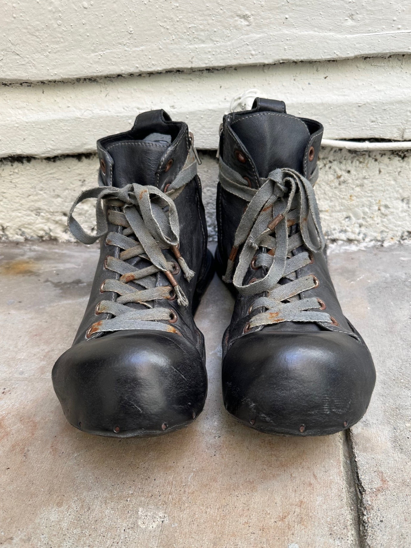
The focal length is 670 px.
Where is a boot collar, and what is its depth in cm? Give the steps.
Position in the image: (144, 152)
Edge pixels: (100, 171), (187, 133)
Size in the image = √((187 - 100)² + (171 - 133)²) = 95 px
True size ≈ 9.0 cm
Distance = focal length × true size / size in the image = 670 × 9.0 / 95 = 63.5 cm
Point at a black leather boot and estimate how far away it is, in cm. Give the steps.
Position in the image: (281, 284)
Edge pixels: (257, 101), (306, 435)
Size in the image = √((306 - 257)² + (435 - 101)²) = 338 px
True size ≈ 30.7 cm
Distance = focal length × true size / size in the image = 670 × 30.7 / 338 = 60.9 cm
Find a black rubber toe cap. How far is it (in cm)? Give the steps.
Position in the image: (298, 382)
Edge pixels: (222, 381), (373, 382)
Size in the image = √((373 - 222)² + (382 - 381)²) = 151 px
True size ≈ 11.9 cm
Distance = focal length × true size / size in the image = 670 × 11.9 / 151 = 52.8 cm
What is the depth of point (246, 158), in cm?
62.8
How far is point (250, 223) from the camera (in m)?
0.630
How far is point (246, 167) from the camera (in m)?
0.636
